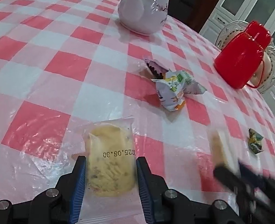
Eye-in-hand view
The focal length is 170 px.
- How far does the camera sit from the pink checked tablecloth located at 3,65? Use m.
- approx. 0.159 meters
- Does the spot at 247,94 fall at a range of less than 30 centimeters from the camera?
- no
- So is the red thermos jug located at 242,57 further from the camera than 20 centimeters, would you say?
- yes
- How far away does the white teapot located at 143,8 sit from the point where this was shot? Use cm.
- approx. 32.7 centimeters
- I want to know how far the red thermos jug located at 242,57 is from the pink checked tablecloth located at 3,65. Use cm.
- approx. 57.4 centimeters
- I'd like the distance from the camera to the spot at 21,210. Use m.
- approx. 0.056 meters
